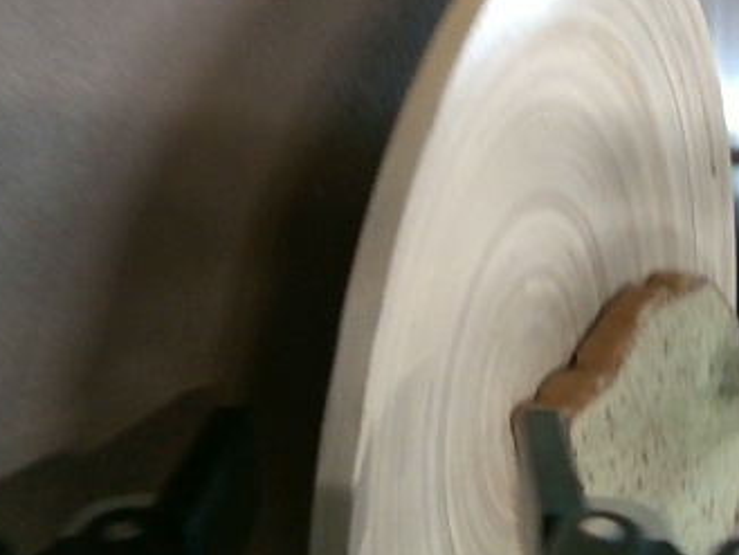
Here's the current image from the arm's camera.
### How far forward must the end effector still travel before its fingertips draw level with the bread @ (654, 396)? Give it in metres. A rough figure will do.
The bread @ (654, 396): 0.12 m.

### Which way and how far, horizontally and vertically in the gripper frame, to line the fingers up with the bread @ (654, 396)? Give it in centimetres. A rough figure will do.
Move the gripper 8 cm right and 3 cm down.

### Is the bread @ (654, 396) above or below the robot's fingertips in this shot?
In the shot, the bread @ (654, 396) is above the robot's fingertips.

